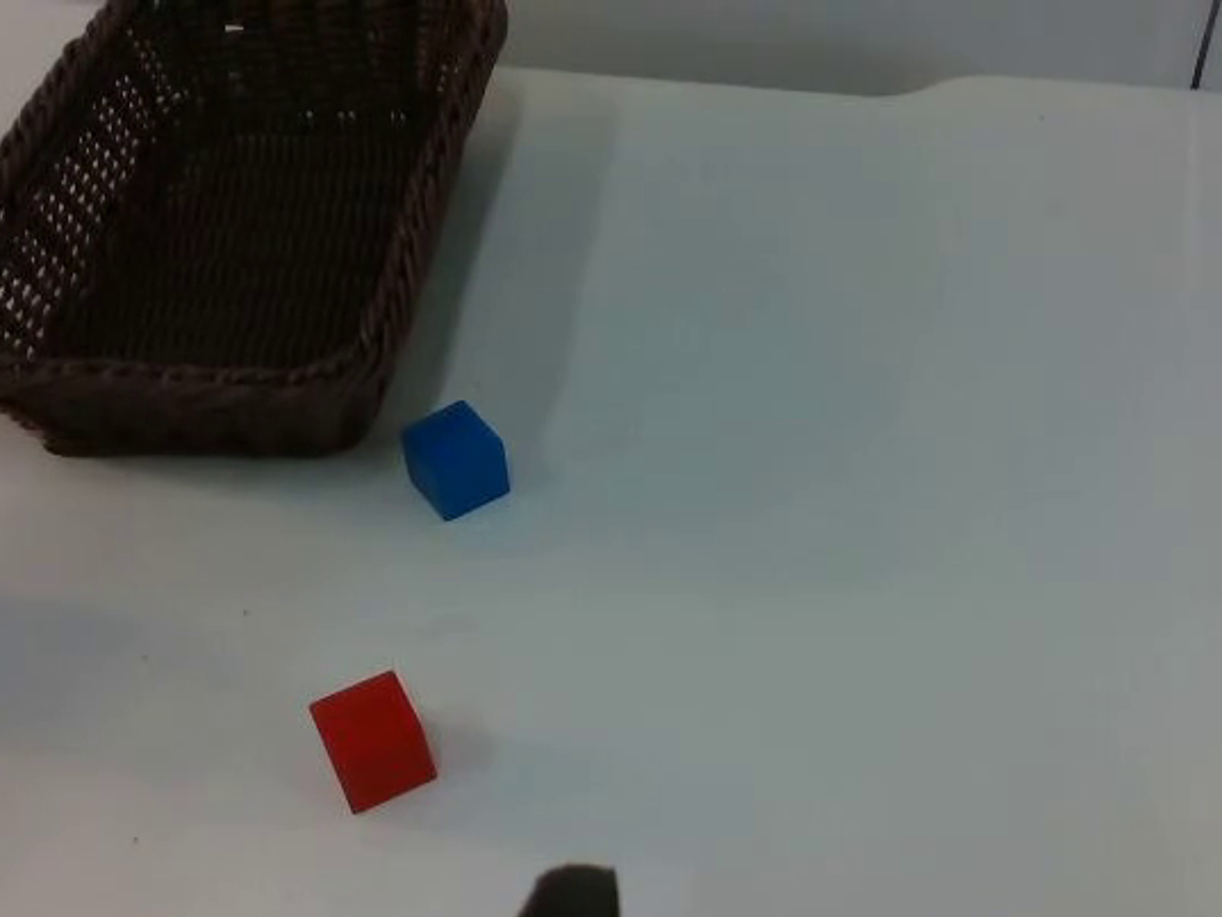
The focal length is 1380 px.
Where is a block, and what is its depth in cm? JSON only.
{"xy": [369, 727], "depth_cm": 44.0}
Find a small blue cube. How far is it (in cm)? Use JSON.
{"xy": [456, 456], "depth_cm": 51.7}
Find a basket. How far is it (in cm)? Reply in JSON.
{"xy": [196, 228], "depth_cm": 65.4}
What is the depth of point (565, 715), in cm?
47.4
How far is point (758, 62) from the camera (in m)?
0.756
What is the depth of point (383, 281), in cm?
54.0
